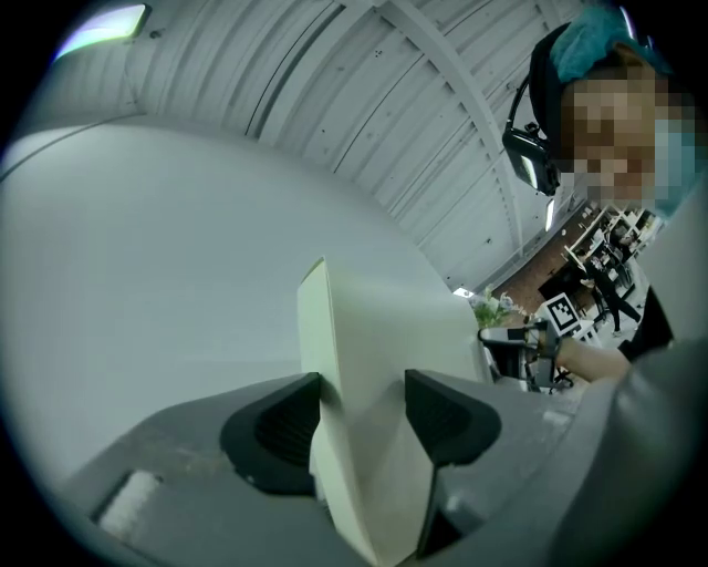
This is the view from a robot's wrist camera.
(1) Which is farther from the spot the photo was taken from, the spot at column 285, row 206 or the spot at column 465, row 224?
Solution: My answer is the spot at column 465, row 224.
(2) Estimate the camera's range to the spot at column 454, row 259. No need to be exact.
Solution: I'd say 2.95 metres.
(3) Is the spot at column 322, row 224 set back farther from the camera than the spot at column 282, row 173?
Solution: no
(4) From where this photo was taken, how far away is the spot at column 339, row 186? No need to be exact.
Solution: 0.94 metres or so.
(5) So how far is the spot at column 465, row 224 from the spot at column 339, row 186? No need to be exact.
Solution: I'd say 2.22 metres.
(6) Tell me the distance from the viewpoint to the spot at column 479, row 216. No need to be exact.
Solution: It's 2.18 metres away.
